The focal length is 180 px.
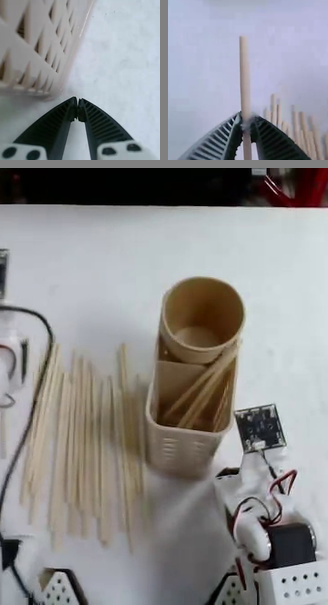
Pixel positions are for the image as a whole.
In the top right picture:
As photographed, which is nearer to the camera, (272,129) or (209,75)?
(272,129)

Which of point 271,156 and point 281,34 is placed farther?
point 281,34

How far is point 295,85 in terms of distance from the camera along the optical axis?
275 mm

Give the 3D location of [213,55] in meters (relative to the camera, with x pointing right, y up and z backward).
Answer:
(-0.060, 0.042, -0.323)

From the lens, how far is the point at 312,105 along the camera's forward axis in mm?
258

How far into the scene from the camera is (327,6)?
1.058 ft

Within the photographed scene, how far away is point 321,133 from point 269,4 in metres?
0.244

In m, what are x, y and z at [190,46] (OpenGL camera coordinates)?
(-0.104, 0.061, -0.341)

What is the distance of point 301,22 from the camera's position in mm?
319

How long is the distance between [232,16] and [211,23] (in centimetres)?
4.2

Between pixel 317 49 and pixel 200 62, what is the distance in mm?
195

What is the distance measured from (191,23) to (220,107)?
0.601 feet

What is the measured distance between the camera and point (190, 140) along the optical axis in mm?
267

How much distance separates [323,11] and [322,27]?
0.111 feet

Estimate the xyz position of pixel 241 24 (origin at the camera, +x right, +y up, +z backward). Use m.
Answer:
(-0.012, 0.101, -0.340)

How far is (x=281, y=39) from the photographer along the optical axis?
31.3cm

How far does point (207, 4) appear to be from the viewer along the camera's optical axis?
1.231 feet

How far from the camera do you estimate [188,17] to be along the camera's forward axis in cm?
37.0

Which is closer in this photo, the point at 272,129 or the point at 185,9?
the point at 272,129

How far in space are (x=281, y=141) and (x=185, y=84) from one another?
24.4cm

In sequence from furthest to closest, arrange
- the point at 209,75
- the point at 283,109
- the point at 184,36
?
the point at 184,36
the point at 209,75
the point at 283,109

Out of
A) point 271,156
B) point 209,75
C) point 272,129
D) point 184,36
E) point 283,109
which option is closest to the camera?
point 271,156

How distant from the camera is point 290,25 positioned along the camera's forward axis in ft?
1.052
